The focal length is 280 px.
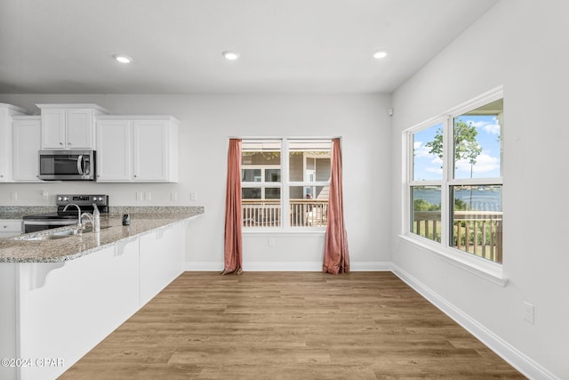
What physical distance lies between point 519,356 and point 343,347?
1.18 metres

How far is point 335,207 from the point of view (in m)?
4.19

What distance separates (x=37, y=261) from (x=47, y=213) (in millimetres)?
3240

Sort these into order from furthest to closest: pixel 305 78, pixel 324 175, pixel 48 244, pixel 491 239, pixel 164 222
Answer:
pixel 324 175, pixel 305 78, pixel 164 222, pixel 491 239, pixel 48 244

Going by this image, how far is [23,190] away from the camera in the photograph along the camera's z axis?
4121 millimetres

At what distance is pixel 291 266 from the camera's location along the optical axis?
426cm

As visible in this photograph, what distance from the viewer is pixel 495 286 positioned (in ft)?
7.14

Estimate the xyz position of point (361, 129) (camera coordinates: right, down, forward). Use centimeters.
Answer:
(115, -90, 424)

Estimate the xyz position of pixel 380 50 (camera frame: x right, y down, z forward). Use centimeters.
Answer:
(97, -142, 289)

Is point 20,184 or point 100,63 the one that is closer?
point 100,63

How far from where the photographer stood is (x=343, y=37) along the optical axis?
105 inches

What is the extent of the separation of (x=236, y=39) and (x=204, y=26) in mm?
331

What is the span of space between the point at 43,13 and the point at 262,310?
3213mm

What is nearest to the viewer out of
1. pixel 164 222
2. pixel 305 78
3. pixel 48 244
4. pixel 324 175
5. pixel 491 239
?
pixel 48 244

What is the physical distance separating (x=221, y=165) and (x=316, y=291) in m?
2.21

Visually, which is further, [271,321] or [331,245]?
[331,245]

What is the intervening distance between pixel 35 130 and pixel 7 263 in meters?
3.12

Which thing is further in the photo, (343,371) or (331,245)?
(331,245)

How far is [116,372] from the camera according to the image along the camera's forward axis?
1923mm

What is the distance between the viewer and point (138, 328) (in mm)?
2506

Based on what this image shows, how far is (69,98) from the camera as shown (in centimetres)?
419

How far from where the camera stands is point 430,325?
257 cm

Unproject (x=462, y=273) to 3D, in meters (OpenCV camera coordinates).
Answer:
(1.62, 0.76, 2.58)
